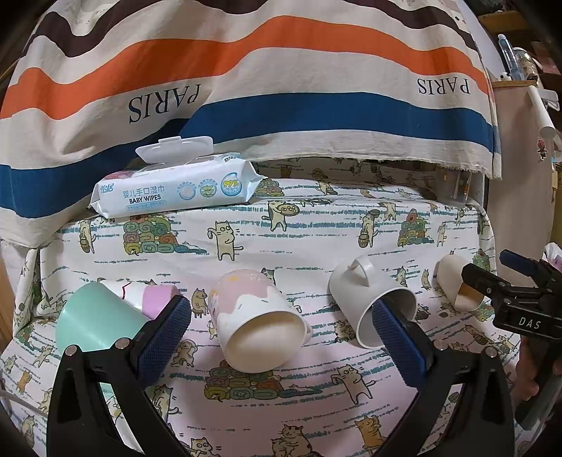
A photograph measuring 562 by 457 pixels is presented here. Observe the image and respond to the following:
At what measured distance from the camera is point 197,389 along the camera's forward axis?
159 mm

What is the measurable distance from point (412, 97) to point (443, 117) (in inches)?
2.94

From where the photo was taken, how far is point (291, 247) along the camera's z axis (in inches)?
10.77

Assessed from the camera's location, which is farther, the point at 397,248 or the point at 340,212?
the point at 397,248

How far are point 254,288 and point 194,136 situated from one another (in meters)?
0.235

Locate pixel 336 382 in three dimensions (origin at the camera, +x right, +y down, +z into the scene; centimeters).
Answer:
(5.7, 14.7, 17.3)

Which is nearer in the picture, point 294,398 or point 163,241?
point 294,398

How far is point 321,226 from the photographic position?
275 millimetres

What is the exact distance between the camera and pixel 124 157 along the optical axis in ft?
0.741

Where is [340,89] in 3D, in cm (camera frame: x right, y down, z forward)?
(9.5, -22.7, 27.2)

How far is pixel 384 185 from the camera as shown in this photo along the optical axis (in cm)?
40.9

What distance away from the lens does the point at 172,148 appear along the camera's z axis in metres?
0.231

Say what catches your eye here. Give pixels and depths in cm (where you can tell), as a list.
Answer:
- baby wipes pack (175, 190): 21.3 cm
- pink-and-white mug (258, 318)
- mint cup (93, 321)
- small pink cup (154, 298): 20.7 cm
- white mug (352, 294): 23.8 cm

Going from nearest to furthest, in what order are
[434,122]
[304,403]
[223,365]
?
[304,403], [223,365], [434,122]

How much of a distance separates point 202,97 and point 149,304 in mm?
299

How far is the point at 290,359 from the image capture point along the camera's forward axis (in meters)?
0.207

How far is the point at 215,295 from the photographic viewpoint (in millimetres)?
212

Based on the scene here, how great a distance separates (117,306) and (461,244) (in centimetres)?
60.0
